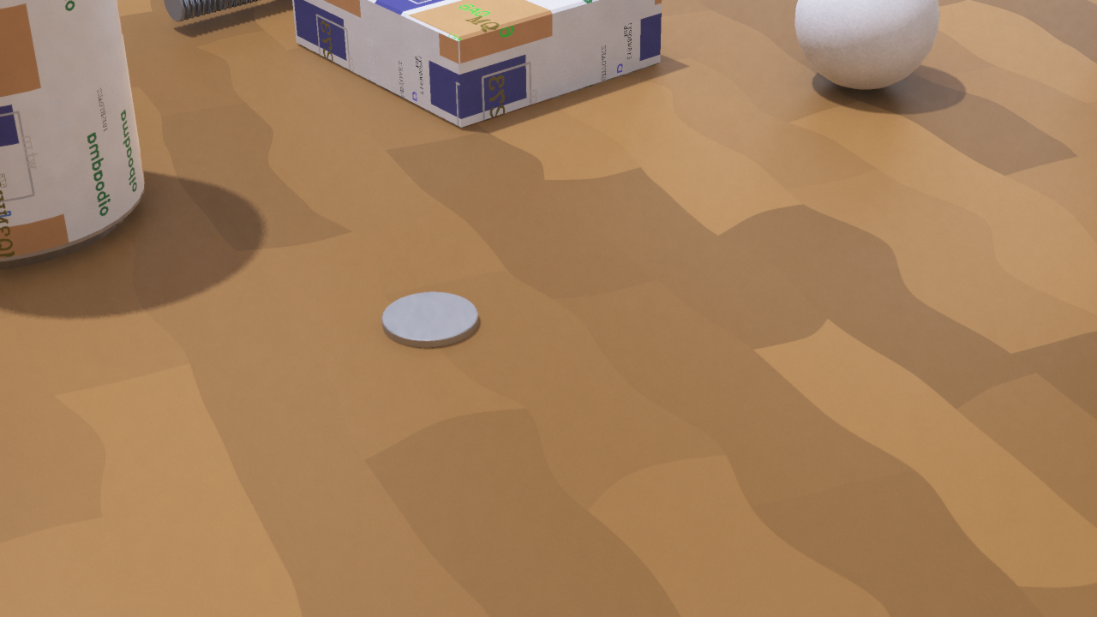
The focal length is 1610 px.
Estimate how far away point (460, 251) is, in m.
0.377
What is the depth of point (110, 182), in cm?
37.6
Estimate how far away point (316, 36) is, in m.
0.482
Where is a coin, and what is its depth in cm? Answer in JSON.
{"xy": [429, 320], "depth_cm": 34.5}
